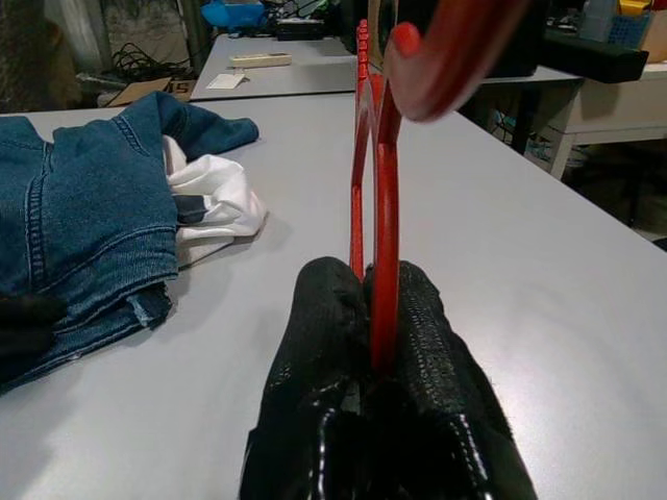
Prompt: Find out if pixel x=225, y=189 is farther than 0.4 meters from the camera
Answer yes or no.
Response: No

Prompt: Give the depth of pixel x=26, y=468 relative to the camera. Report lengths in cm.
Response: The camera sees pixel x=26, y=468 at a depth of 17.6 centimeters.

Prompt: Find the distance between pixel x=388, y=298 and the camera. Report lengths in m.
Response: The range from the camera to pixel x=388, y=298 is 0.064 meters.

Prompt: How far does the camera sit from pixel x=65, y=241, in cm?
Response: The estimated depth of pixel x=65, y=241 from the camera is 24.0 centimeters.

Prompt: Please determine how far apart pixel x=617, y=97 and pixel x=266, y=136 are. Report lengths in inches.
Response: Pixel x=266, y=136 lies at a distance from pixel x=617, y=97 of about 28.8 inches.

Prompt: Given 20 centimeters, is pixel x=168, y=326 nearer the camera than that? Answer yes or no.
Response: No

